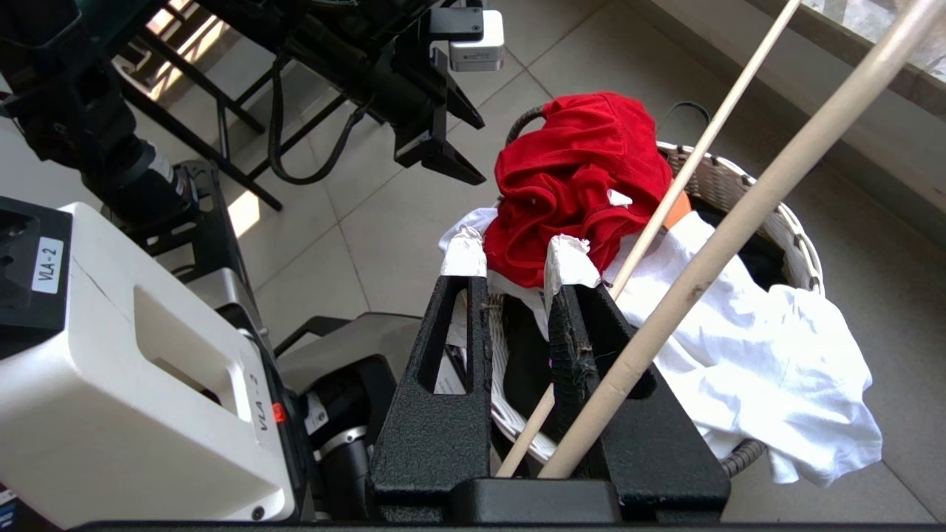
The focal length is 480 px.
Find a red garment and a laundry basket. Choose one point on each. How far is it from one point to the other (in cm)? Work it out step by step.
Red garment: at (576, 176), depth: about 45.5 cm
Laundry basket: at (799, 236), depth: about 41.4 cm
Offset across the image: about 19.4 cm
Depth offset = 45.5 - 41.4 = 4.1 cm
Distance = sqrt(offset across the image^2 + depth offset^2) = sqrt(19.4^2 + 4.1^2) = 19.8 cm
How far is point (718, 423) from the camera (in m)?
0.368
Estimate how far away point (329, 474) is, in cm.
73.5
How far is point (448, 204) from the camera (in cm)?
110.3
